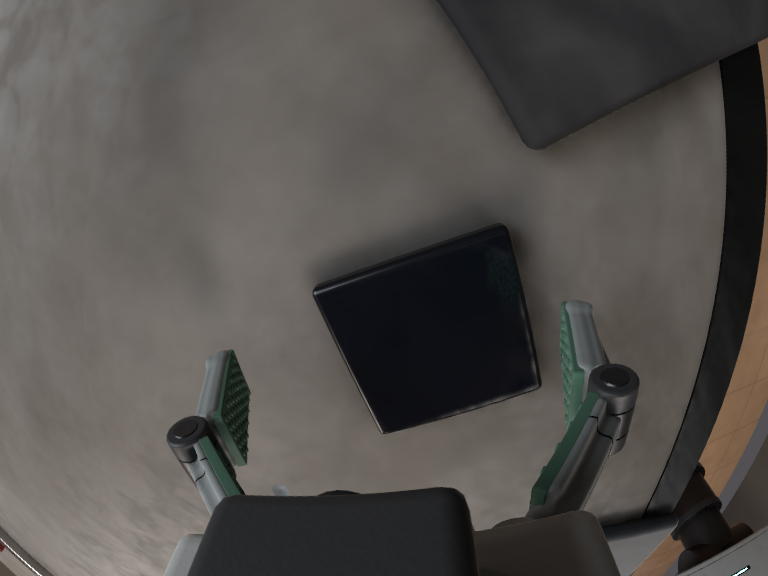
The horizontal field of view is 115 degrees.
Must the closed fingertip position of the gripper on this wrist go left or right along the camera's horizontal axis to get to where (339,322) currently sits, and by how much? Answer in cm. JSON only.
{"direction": "left", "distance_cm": 2.5}

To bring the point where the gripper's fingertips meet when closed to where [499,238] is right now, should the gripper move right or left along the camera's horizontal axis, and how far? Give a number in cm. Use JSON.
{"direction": "right", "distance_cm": 4.3}

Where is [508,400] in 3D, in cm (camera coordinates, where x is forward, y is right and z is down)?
(19.6, 6.8, 6.2)

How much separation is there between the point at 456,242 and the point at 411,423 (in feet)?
0.319

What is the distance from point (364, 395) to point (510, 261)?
9.5 cm

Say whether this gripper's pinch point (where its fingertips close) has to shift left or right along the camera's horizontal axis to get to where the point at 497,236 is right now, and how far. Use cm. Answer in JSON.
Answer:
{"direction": "right", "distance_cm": 4.2}

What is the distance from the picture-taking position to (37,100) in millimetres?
137

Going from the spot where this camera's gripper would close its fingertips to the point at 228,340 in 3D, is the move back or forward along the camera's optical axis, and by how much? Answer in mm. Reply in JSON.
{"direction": "forward", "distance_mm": 32}

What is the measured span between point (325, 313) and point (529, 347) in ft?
0.317

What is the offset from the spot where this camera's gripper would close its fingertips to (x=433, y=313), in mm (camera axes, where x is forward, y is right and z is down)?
(11, 17, -16)

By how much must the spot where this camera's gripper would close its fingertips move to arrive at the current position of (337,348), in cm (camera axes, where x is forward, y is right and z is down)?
(3.1, -2.8, 0.3)

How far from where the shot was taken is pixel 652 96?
0.133 meters

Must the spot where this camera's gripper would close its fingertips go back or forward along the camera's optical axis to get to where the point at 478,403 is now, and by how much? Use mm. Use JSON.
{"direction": "forward", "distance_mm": 29}

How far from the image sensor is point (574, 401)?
0.106 m

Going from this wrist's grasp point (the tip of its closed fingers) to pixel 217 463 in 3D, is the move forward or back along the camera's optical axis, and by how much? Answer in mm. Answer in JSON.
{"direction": "back", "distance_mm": 64}

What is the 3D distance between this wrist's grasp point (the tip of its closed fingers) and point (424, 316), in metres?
0.022

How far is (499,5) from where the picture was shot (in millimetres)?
113

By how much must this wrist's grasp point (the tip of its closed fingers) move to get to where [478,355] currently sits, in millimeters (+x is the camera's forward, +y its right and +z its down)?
(18, 39, 5)

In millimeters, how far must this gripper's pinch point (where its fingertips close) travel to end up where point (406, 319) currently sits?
18

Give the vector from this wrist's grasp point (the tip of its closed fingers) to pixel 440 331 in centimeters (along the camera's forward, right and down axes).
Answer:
(1.4, 2.0, -0.7)
